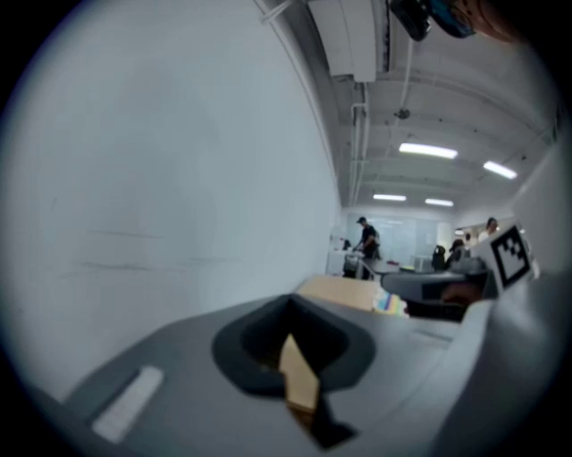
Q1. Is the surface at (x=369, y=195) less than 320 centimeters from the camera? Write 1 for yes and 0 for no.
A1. 0

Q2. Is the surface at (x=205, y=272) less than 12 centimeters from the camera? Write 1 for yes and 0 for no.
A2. 0

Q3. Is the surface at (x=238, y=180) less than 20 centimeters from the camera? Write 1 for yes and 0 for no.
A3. 0

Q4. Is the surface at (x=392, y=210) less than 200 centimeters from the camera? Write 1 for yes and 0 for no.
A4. 0

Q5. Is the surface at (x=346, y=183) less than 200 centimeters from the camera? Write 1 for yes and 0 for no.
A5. 0

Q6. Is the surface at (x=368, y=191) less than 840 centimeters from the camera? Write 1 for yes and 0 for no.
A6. 1

